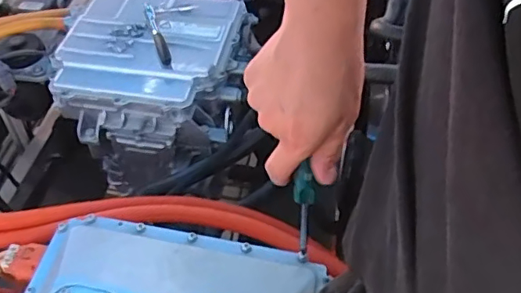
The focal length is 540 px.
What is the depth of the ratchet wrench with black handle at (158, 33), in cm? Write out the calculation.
Edge pixels: (147, 5), (168, 67)
Real size ~ 10.1 cm
Size in the image = sqrt((168 - 147)**2 + (67 - 5)**2) = 65 px
Depth = focal length * real size / size in the image = 540 * 10.1 / 65 = 83.9 cm
